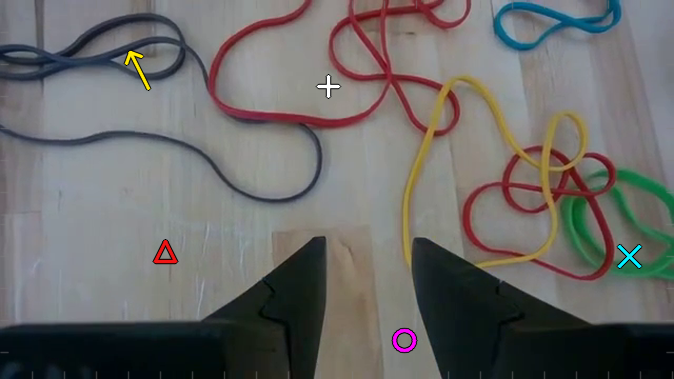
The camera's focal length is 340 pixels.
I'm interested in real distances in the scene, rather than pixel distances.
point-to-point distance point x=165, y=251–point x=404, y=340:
10.9 centimetres
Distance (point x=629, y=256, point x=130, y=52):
25.8 centimetres
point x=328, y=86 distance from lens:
15.9 centimetres
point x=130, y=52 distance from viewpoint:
14.5 centimetres
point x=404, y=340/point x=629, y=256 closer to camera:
point x=404, y=340
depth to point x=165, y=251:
13.8 centimetres
